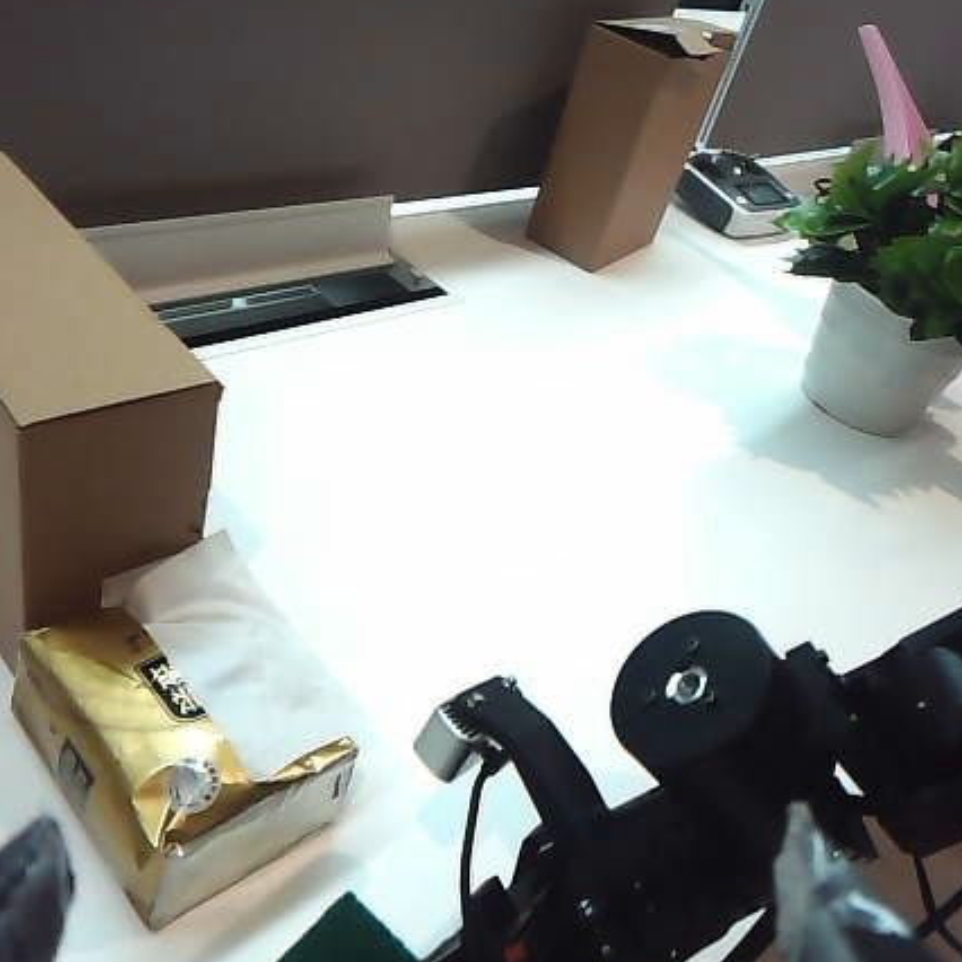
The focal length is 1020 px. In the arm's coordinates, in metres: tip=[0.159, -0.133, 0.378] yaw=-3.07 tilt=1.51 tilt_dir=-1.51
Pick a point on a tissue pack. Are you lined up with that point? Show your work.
Tissue pack: pixel (188, 768)
Going straight down, the gripper lands: below the picture
Gap right in the picture ≈ -0.073 m
Gap up in the picture ≈ 0.233 m
Picture right, in the arm's axes = (cos(yaw), sin(yaw)) = (cos(-3.07), sin(-3.07)) = (-0.997, -0.072)
Picture up, in the arm's axes = (-sin(yaw), cos(yaw)) = (0.072, -0.997)
Move = gap right * picture right + gap up * picture up = -0.073 * (-0.997, -0.072) + 0.233 * (0.072, -0.997) = (0.090, -0.227) m
Target = tip + move = (0.159, -0.133) + (0.090, -0.227) = (0.249, -0.360) m
Length of the move = sqrt(0.090^2 + (-0.227)^2) = 0.244 m
Lined up (within 0.02 m)? 0.244 >= 0.02, so no
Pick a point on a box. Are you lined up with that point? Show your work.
Box: pixel (16, 385)
Going straight down, the gripper lands: below the picture
Gap right in the picture ≈ -0.172 m
Gap up in the picture ≈ 0.313 m
Picture right, in the arm's axes = (cos(yaw), sin(yaw)) = (cos(-3.07), sin(-3.07)) = (-0.997, -0.072)
Picture up, in the arm's axes = (-sin(yaw), cos(yaw)) = (0.072, -0.997)
Move = gap right * picture right + gap up * picture up = -0.172 * (-0.997, -0.072) + 0.313 * (0.072, -0.997) = (0.194, -0.300) m
Target = tip + move = (0.159, -0.133) + (0.194, -0.300) = (0.353, -0.433) m
Length of the move = sqrt(0.194^2 + (-0.300)^2) = 0.357 m
Lined up (within 0.02 m)? 0.357 >= 0.02, so no
